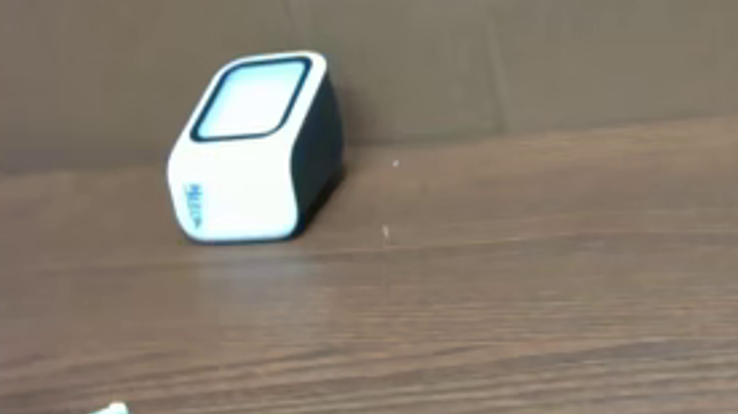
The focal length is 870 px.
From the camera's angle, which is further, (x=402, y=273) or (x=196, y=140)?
(x=196, y=140)

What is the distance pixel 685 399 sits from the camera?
354 millimetres

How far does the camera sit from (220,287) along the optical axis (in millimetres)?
548

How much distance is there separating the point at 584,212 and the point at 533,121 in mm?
142

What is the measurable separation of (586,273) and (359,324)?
124 mm

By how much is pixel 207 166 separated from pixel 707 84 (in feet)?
1.121

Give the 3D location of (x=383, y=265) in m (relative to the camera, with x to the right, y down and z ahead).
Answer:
(0.011, 0.034, 0.519)

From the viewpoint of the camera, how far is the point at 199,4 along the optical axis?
69.4cm

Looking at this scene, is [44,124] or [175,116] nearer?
[175,116]

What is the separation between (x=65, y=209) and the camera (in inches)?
28.70

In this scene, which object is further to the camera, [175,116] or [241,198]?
[175,116]

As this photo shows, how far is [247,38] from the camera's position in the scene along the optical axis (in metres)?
0.693

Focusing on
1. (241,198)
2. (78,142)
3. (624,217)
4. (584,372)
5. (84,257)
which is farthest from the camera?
(78,142)

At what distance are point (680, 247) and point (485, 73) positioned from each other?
0.232 m

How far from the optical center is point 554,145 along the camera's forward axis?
605 mm

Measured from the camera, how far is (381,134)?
0.692 m

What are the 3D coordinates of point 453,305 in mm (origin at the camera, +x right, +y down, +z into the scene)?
(46, 52, 463)

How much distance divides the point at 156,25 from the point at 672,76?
1.331 ft

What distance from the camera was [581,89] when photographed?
0.612 m

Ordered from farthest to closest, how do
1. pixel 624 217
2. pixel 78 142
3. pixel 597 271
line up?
pixel 78 142, pixel 624 217, pixel 597 271

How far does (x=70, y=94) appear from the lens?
78.8 cm

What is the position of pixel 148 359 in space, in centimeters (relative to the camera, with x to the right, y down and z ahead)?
(-11.5, 8.1, 49.5)

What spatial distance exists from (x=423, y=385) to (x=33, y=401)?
212 mm
